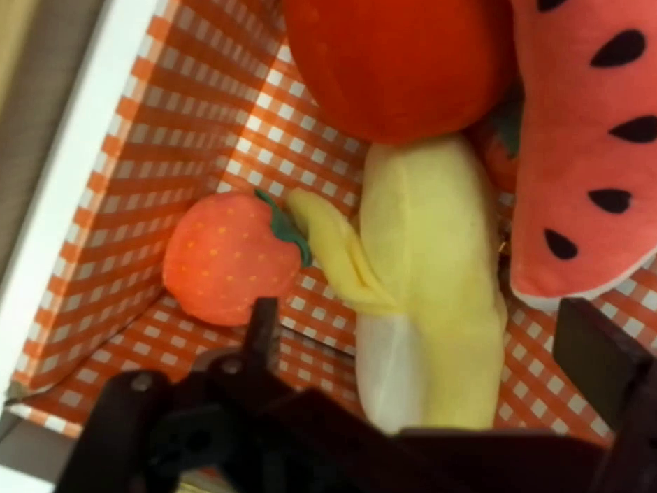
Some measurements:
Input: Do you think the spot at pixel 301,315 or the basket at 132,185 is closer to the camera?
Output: basket at 132,185
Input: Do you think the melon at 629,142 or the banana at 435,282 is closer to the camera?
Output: melon
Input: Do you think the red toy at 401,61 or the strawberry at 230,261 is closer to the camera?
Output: red toy
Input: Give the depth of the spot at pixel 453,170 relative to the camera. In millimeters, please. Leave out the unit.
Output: 191
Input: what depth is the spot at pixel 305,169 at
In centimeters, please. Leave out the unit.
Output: 23.2
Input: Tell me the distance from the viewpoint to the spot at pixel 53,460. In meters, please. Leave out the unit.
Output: 0.162
